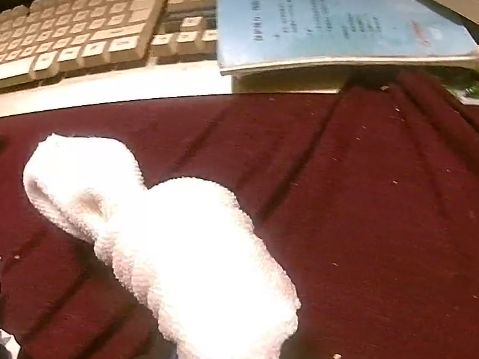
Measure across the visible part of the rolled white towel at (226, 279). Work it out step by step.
Physical span: about 3.6 cm
Edge pixels: (159, 329), (267, 249)
Span in the image = sqrt((267 - 159)^2 + (329 - 249)^2) = 134 px
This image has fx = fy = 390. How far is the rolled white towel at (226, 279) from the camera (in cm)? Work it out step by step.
Depth = focal length * physical span / span in the image = 390 * 3.6 / 134 = 10.5 cm
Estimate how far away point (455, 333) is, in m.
0.123
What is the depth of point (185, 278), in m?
0.100
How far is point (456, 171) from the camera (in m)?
0.167
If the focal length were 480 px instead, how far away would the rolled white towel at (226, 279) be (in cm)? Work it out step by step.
Depth = focal length * physical span / span in the image = 480 * 3.6 / 134 = 12.9 cm
